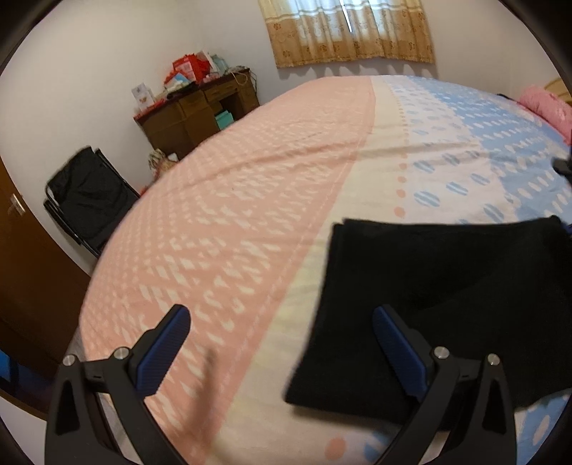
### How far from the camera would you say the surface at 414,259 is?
around 12.2 centimetres

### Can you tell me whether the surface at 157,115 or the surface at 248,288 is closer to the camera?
the surface at 248,288

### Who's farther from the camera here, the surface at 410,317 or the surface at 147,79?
the surface at 147,79

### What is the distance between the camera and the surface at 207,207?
around 25.1 centimetres

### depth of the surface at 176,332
around 9.2 centimetres

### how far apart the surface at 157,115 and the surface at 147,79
around 56.3 centimetres

